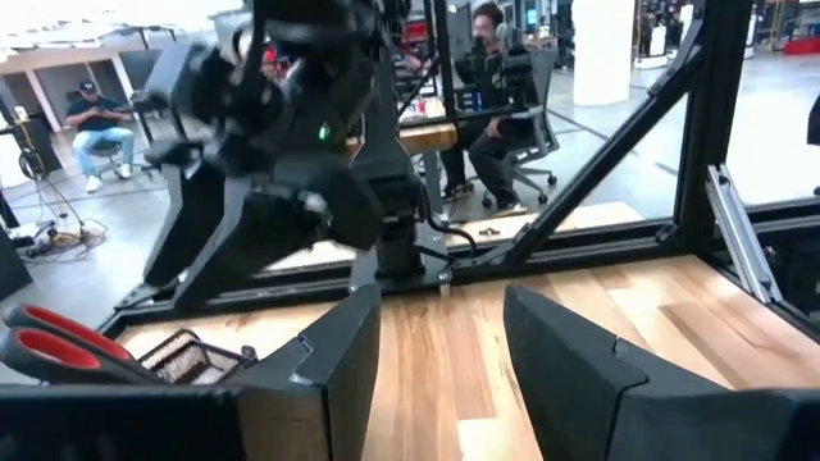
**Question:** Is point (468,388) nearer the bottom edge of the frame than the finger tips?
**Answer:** Yep.

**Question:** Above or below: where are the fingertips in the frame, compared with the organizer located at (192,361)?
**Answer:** In the frame, the fingertips are above the organizer located at (192,361).

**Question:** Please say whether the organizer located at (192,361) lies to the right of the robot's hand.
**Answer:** nope

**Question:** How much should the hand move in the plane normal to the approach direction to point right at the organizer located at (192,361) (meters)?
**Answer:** Shift 0.221 meters to the left and 0.194 meters down.

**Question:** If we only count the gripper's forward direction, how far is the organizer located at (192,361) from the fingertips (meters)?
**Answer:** Looks like 0.230 meters.

